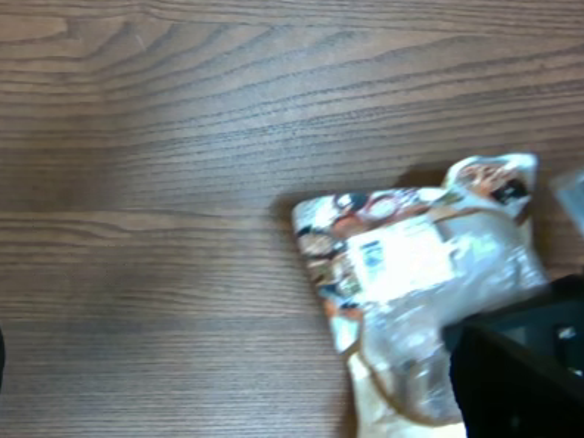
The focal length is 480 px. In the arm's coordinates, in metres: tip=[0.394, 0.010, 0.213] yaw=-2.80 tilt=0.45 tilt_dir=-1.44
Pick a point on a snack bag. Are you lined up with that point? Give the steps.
Snack bag: at (419, 254)
Spot straight below the gripper: (188, 221)
Offset right in the image ≈ 0.128 m
Offset up in the image ≈ -0.011 m
Image right, in the arm's axes = (cos(yaw), sin(yaw)) = (cos(-2.80), sin(-2.80)) = (-0.942, -0.335)
Image up, in the arm's axes = (-sin(yaw), cos(yaw)) = (0.335, -0.942)
Move = offset right · image right + offset up · image up = 0.128 · (-0.942, -0.335) + (-0.011) · (0.335, -0.942) = (-0.124, -0.033) m
New position = tip + move = (0.394, 0.010) + (-0.124, -0.033) = (0.270, -0.023) m
Length of the move = √((-0.124)² + (-0.033)²) = 0.128 m
Lined up (within 0.02 m)? 0.128 ≥ 0.02, so no
